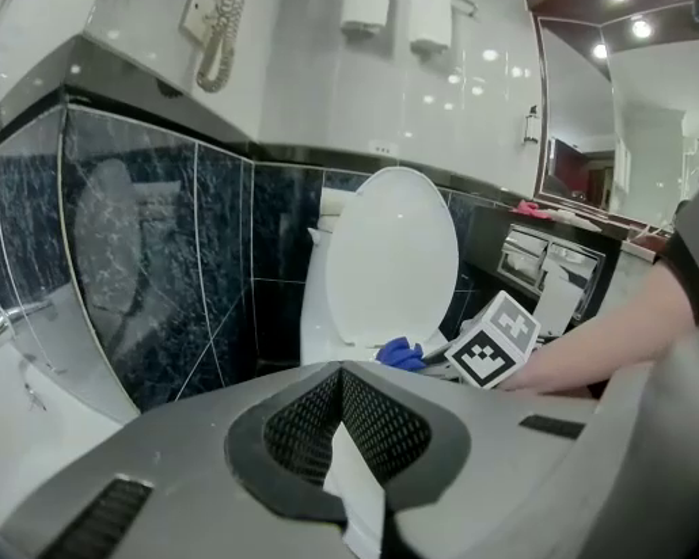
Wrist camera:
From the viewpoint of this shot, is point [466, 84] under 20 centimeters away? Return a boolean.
False
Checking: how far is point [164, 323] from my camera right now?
Close to 23.5 centimeters.
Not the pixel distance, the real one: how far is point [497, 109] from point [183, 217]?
It's about 106.0 centimeters.
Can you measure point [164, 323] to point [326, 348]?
That's roughly 35.0 centimeters.
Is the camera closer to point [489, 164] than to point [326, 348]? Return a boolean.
False
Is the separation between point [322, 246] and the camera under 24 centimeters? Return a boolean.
False
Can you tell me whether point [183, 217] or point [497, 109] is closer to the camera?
Going with point [183, 217].
